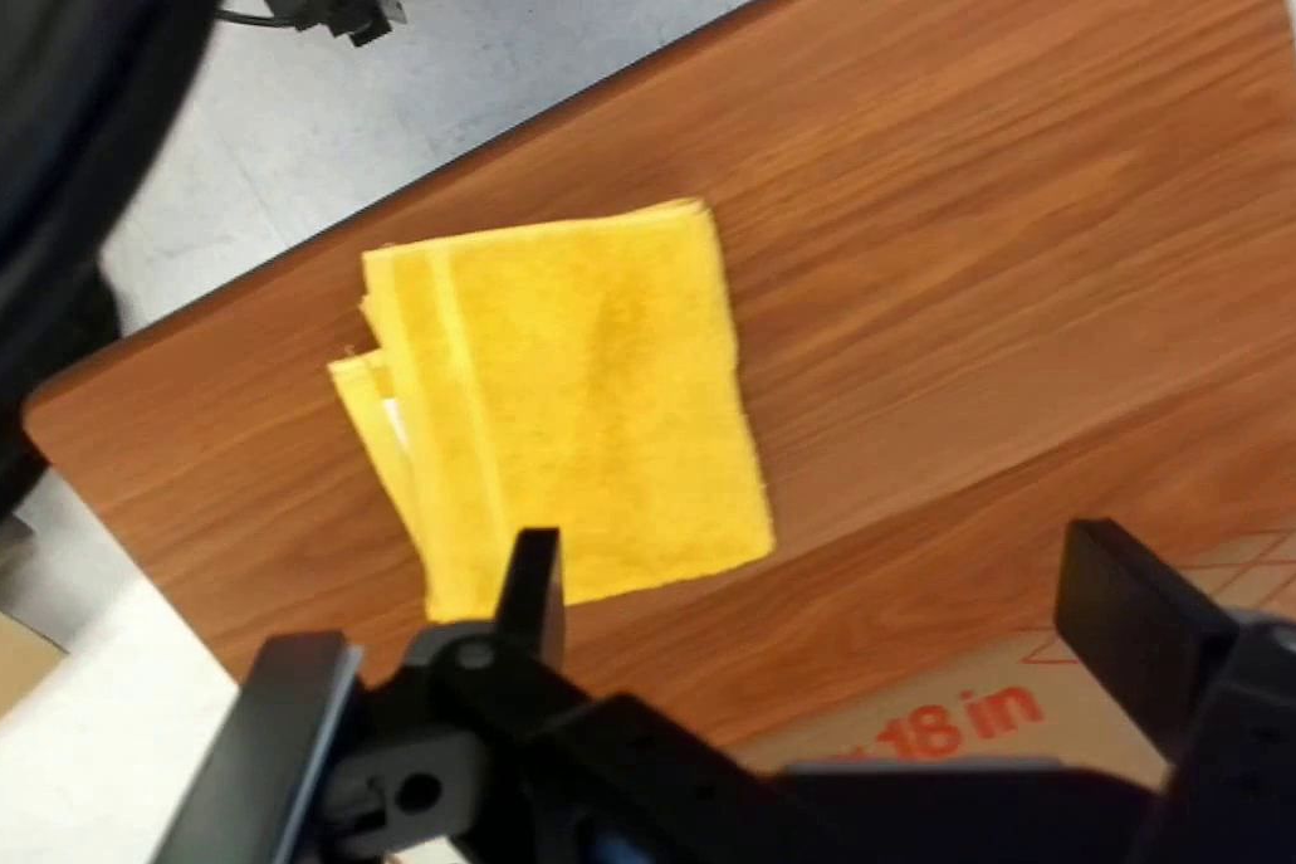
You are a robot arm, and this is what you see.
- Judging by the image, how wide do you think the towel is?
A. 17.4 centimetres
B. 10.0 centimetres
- A. 17.4 centimetres
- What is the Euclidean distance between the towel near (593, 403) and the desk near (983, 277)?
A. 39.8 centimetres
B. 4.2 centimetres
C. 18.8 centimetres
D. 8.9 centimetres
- C. 18.8 centimetres
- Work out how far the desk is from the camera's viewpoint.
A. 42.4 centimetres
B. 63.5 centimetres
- A. 42.4 centimetres
